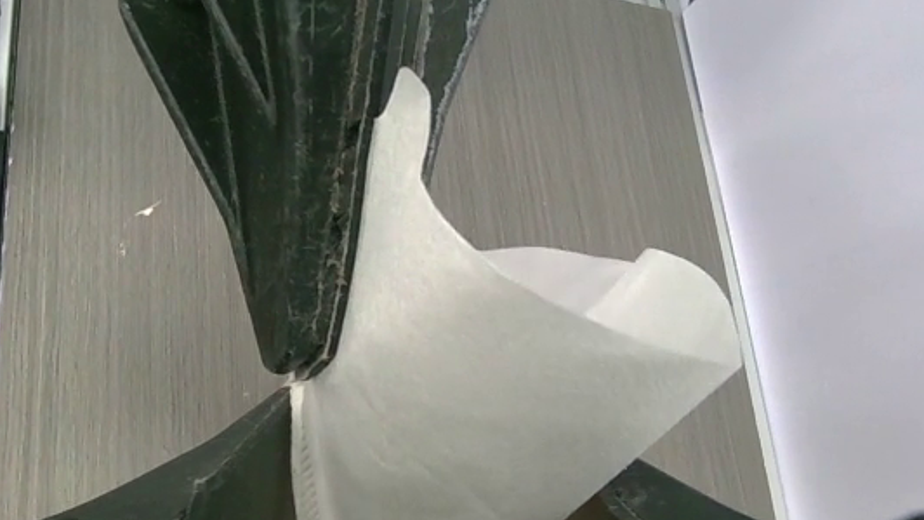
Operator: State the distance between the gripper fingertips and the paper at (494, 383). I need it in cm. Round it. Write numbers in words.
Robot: Six centimetres.
